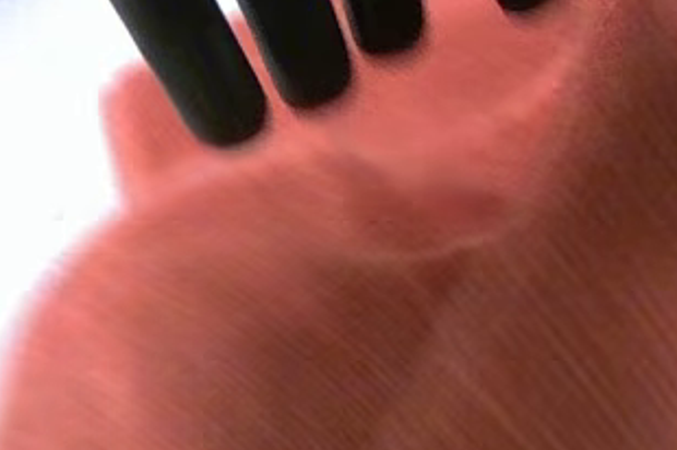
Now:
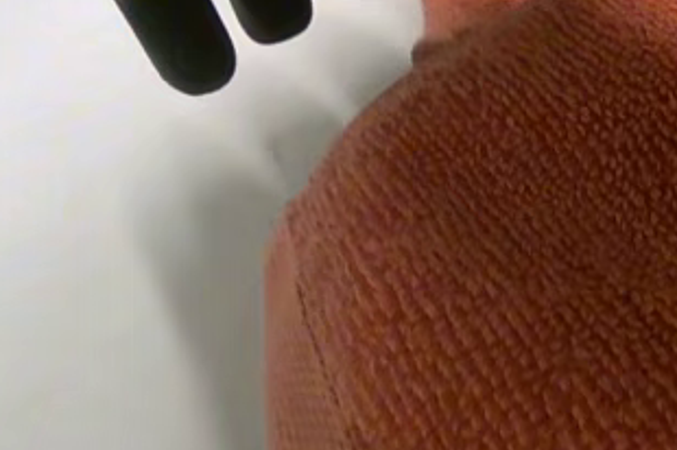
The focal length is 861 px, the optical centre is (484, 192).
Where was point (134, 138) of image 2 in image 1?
out of view
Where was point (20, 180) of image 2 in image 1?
out of view
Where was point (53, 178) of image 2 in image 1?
out of view
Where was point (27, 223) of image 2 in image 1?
out of view
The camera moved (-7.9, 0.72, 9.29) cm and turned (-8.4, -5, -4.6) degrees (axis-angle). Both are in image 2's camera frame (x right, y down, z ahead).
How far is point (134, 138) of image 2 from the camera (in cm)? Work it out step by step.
In image 1: out of view, so can't triangulate
Depth: about 35.4 cm
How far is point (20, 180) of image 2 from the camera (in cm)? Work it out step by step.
In image 1: out of view, so can't triangulate
Depth: about 35.6 cm
